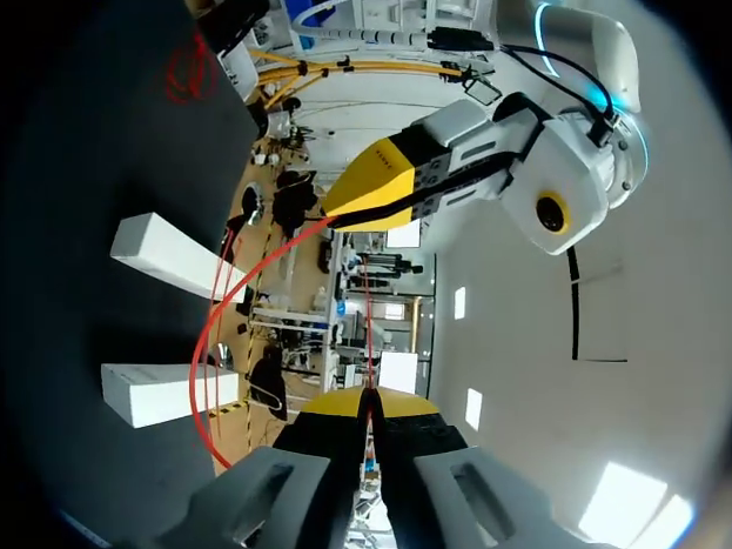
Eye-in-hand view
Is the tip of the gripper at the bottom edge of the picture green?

No, it is yellow.

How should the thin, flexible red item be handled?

It should be grasped gently and moved slowly so that it does not tangle or snag.

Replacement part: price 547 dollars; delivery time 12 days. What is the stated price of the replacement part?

The stated price of the replacement part is 547 dollars.

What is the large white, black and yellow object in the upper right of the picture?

A robotic arm with a gripper.

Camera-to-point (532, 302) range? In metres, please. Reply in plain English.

Judging by eye, point (532, 302) is 2.06 m from the camera.

